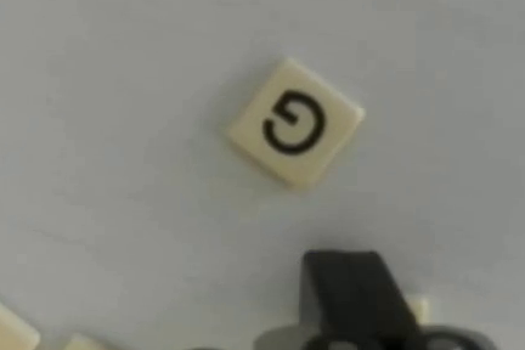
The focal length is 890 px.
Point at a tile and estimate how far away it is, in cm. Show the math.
Location: (293, 130)
Endpoints: (264, 167), (327, 82)
Apparent size = √((327 − 264)² + (167 − 82)²) = 106 px
True size ≈ 2.0 cm
Depth = focal length × true size / apparent size = 890 × 2.0 / 106 = 16.8 cm
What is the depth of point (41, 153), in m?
0.174
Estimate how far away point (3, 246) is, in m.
0.180
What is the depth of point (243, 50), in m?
0.165
